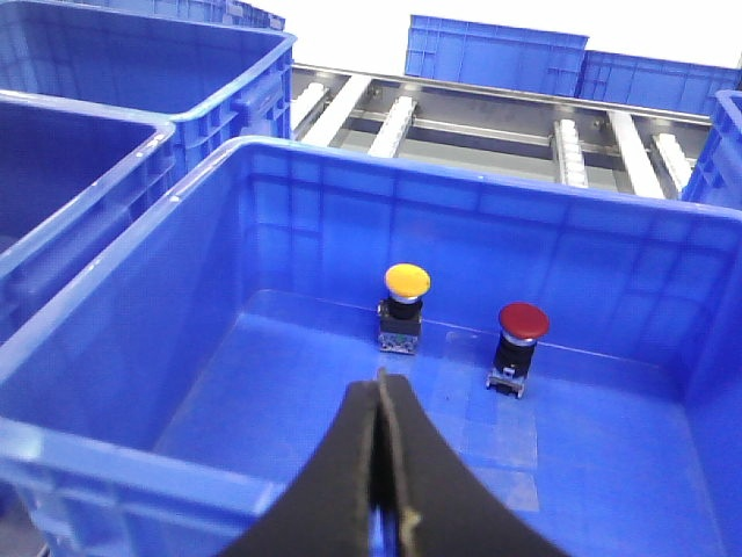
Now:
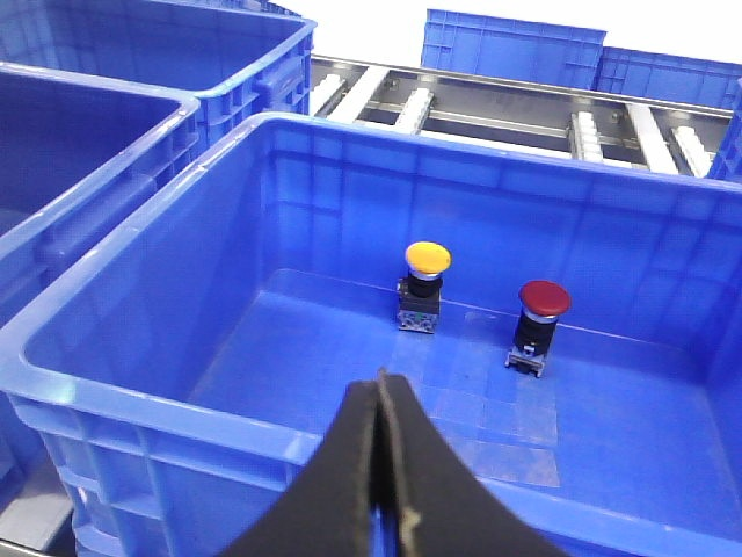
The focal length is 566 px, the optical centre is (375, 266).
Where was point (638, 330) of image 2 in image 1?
[617, 347]
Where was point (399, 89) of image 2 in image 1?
[382, 98]
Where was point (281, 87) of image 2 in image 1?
[260, 105]
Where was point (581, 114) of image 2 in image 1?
[563, 122]
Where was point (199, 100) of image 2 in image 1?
[175, 124]
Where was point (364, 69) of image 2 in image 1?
[347, 77]
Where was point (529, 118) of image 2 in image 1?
[511, 126]
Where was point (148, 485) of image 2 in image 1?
[121, 532]
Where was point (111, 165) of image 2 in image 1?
[84, 197]
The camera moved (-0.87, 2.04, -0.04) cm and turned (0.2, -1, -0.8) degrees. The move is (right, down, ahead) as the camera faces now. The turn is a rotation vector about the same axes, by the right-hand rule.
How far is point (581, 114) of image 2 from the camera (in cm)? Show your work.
Match in image 1: (563, 122)
Lens distortion: small
With the camera's turn undone = (563, 122) rotated by (-0.2, 1, 0.8) degrees = (576, 126)
Disparity in y = 126 - 114 = 12 px
Pixels from centre = 126 - 266 = -140 px
Depth = (focal length * move down - pixels from centre * move ahead) / disparity = (566 * 2.04 - (-140) * (-0.04)) / 12 = (1154.64 - 5.6) / 12 = 1149.04 / 12 = 95.8 cm
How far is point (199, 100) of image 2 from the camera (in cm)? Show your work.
Match in image 1: (175, 124)
Lens distortion: small
With the camera's turn undone = (175, 124) rotated by (-0.2, 1, 0.8) degrees = (188, 124)
Disparity in y = 124 - 100 = 24 px
Pixels from centre = 124 - 266 = -142 px
Depth = (focal length * move down - pixels from centre * move ahead) / disparity = (566 * 2.04 - (-142) * (-0.04)) / 24 = (1154.64 - 5.68) / 24 = 1148.96 / 24 = 47.9 cm
